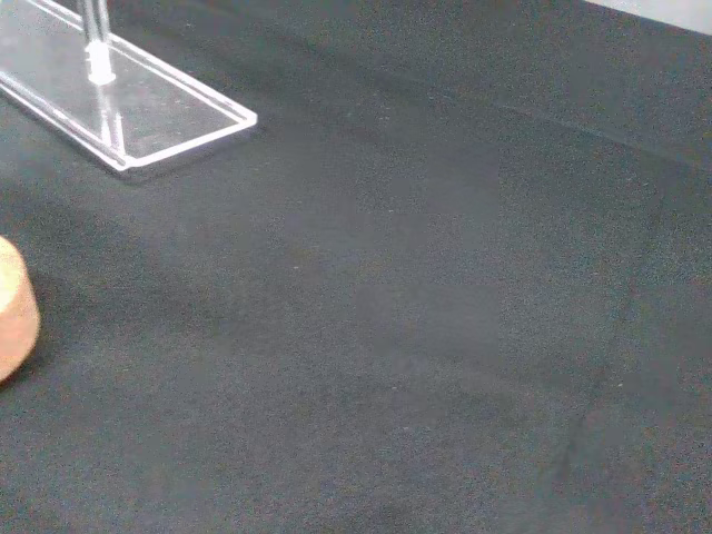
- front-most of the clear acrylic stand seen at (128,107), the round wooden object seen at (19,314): round wooden object
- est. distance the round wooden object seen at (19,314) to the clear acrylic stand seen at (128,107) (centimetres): 19.9
